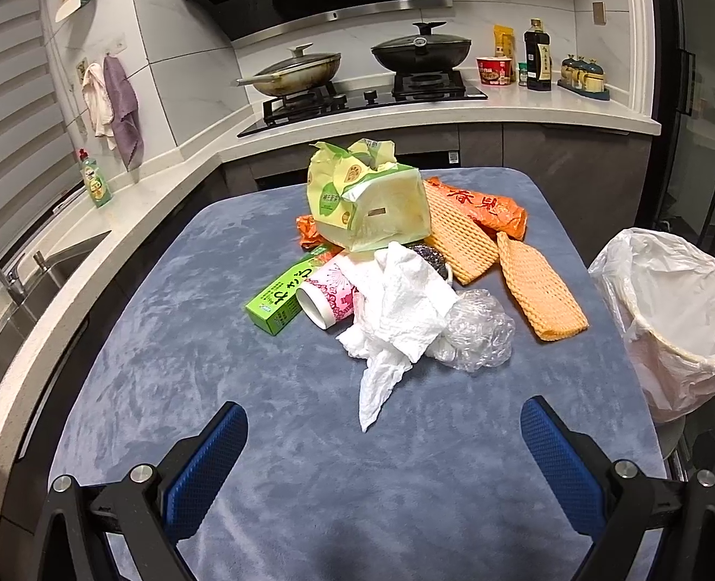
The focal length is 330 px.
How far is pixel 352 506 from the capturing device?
0.686ft

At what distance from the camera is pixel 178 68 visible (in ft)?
2.612

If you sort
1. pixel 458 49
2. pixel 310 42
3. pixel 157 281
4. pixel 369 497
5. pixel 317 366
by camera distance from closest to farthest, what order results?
1. pixel 369 497
2. pixel 317 366
3. pixel 157 281
4. pixel 458 49
5. pixel 310 42

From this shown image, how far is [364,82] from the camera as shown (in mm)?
1173

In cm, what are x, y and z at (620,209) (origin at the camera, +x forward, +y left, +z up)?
(80.7, -83.7, 27.2)

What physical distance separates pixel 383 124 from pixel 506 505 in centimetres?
82.8

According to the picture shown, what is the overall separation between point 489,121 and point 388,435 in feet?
2.610

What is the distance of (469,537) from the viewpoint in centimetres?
17.4

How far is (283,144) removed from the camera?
2.757ft

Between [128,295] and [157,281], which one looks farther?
[128,295]

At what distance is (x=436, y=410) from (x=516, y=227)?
25.3 cm

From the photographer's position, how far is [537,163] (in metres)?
0.780

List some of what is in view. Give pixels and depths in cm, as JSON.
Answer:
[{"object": "blue-grey cloth-covered table", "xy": [173, 341], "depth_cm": 37.9}]

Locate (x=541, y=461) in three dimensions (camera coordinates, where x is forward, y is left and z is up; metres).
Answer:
(0.087, -0.060, -0.056)

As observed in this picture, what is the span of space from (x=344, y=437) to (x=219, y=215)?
0.540m

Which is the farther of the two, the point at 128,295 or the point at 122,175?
the point at 122,175

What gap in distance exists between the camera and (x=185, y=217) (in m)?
0.743

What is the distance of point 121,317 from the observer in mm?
448
